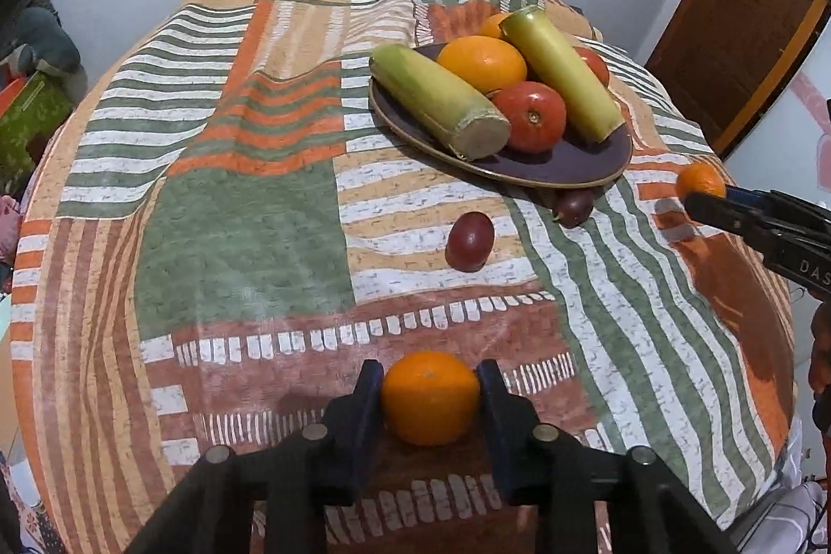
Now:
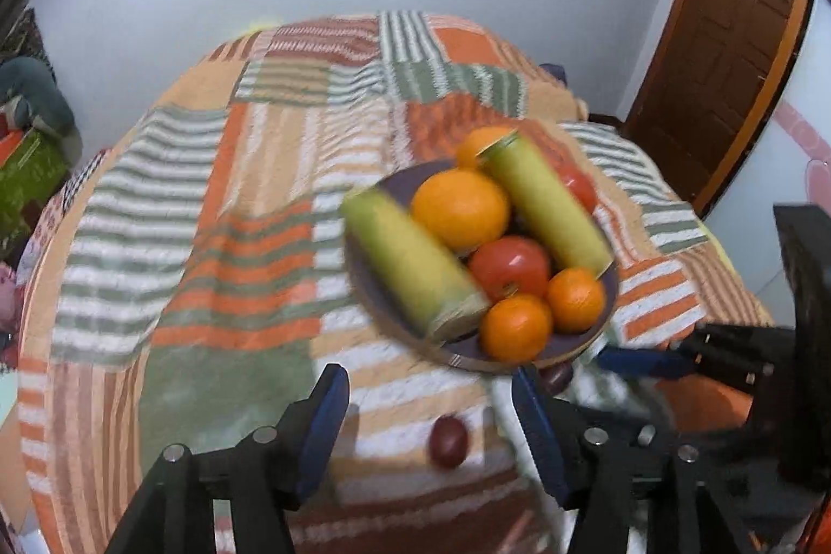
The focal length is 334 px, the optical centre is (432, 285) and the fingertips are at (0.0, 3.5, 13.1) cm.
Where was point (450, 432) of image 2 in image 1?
[473, 227]
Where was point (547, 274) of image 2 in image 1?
[564, 112]
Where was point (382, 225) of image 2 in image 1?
[411, 62]
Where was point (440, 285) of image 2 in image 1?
[465, 98]
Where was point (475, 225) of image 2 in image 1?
[496, 74]
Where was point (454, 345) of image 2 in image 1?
[476, 163]
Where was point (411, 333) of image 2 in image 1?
[435, 147]
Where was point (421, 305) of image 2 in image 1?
[446, 112]
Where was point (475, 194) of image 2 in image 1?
[496, 51]
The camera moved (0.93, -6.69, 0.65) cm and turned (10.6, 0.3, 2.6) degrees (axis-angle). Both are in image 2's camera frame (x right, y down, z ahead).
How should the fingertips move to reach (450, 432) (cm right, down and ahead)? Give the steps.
Match in image 1: (473, 227)
Lens distortion: too large to triangulate
Depth: about 14.0 cm
Right of the camera: about 0.8 cm
Down from the camera: about 6.6 cm
From the fingertips = (right, down, depth) - fingertips = (0.8, 6.6, 14.0) - (0.0, 3.5, 13.1) = (0.8, 3.1, 0.9) cm
Would the fingertips close on that exact spot? no
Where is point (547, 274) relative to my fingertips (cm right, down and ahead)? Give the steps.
Match in image 1: (564, 112)
Lens distortion: too large to triangulate
Depth: about 17.9 cm
Right of the camera: about 6.4 cm
Down from the camera: about -0.6 cm
From the fingertips = (right, down, depth) - fingertips = (6.4, -0.6, 17.9) - (0.0, 3.5, 13.1) = (6.4, -4.1, 4.8) cm
Would the fingertips close on that exact spot? no
